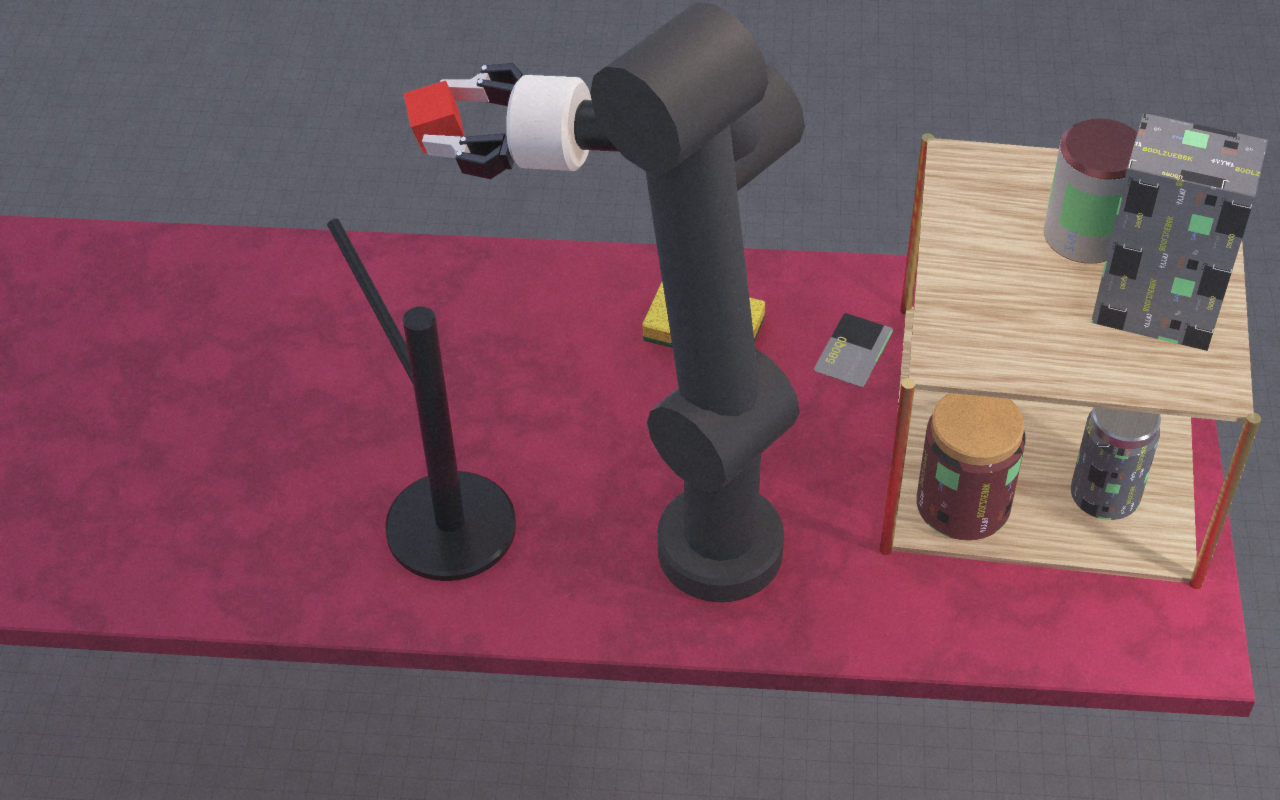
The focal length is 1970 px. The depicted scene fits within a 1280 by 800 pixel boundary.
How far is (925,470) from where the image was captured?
1790 mm

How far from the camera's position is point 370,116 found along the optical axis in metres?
3.238

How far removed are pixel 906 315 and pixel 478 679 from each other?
84.7cm

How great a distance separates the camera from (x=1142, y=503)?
6.061 feet

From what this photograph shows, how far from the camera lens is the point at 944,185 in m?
1.794

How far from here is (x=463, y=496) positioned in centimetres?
185.8

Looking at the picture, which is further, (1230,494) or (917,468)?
(917,468)

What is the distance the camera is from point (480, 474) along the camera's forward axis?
189.2 centimetres

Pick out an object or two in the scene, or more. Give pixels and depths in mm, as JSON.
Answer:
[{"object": "block", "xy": [433, 112], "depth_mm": 1698}, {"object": "jar", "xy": [1114, 462], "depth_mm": 1765}]

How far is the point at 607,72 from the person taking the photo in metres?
1.404

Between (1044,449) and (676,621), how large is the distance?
0.402m

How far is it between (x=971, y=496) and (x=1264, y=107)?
5.623 feet

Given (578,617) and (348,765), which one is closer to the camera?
(578,617)

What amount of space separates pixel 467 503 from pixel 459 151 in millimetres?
354

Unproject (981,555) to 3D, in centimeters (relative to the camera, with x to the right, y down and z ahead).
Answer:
(31.4, 14.3, 181.3)

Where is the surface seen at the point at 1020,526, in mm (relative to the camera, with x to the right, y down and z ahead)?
(354, 118, 1833)

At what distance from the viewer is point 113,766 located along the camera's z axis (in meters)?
2.469

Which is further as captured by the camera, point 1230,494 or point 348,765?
point 348,765
